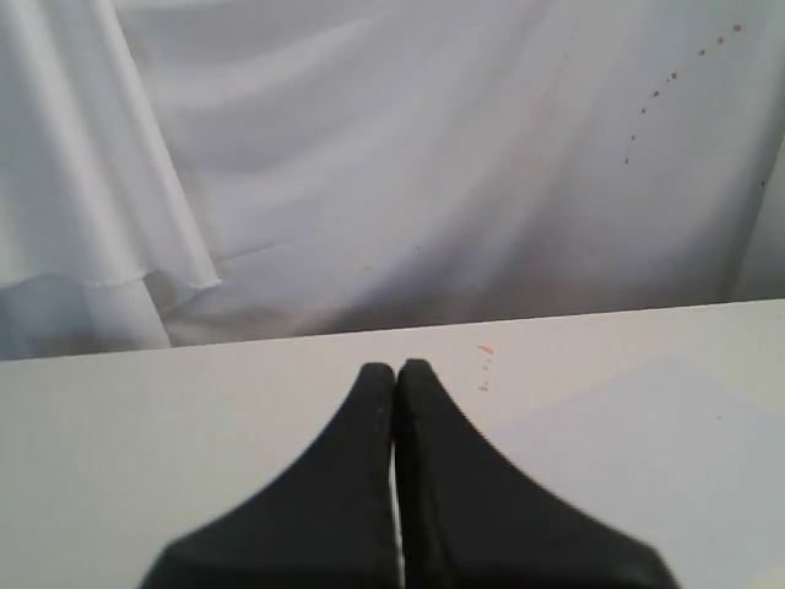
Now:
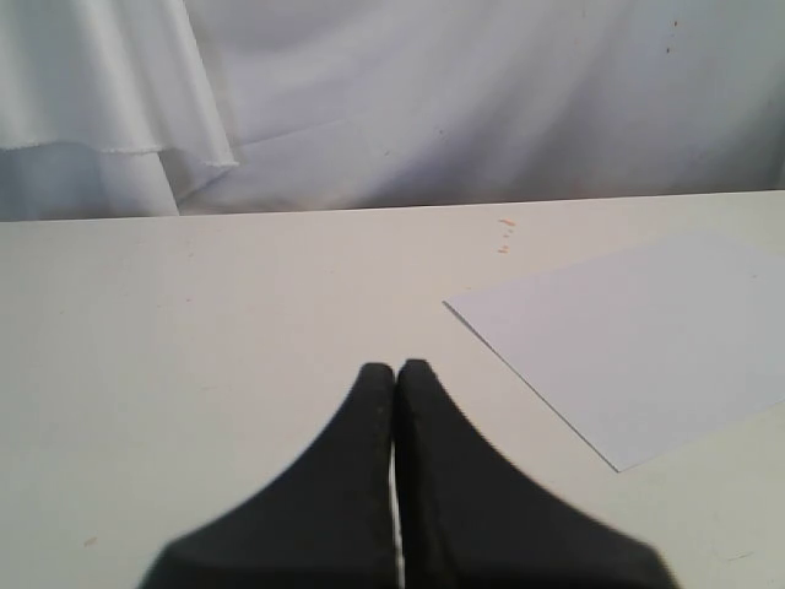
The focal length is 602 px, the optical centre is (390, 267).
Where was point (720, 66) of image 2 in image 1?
[677, 178]
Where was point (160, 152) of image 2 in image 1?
[144, 278]
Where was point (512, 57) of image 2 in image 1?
[480, 179]
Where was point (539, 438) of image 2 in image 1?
out of view
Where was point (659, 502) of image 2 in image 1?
out of view
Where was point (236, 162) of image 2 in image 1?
[219, 280]
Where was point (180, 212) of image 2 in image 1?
[167, 333]
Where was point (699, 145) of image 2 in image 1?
[661, 247]
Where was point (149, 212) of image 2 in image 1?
[136, 340]
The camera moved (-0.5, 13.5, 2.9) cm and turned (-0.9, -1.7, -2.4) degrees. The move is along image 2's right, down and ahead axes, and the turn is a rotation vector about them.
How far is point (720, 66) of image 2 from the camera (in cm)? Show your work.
In image 1: (677, 178)
Lens distortion: small
Without the rotation = (677, 178) rotated by (0.9, 1.7, 2.4) degrees = (704, 180)
Parallax in y = 180 − 66 = 114 px
Pixels from centre = 180 − 267 = -87 px
Depth = (focal length × move down − pixels from centre × move ahead) ÷ parallax = (602 × 13.5 − (-87) × 2.9) ÷ 114 = (8127 − (-252.3)) ÷ 114 = 8379.3 ÷ 114 = 73.5 cm
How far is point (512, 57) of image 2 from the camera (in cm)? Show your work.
In image 1: (480, 179)
Lens distortion: small
Without the rotation = (480, 179) rotated by (0.9, 1.7, 2.4) degrees = (502, 173)
Parallax in y = 173 − 57 = 116 px
Pixels from centre = 173 − 267 = -94 px
Depth = (focal length × move down − pixels from centre × move ahead) ÷ parallax = (602 × 13.5 − (-94) × 2.9) ÷ 116 = (8127 − (-272.6)) ÷ 116 = 8399.6 ÷ 116 = 72.4 cm
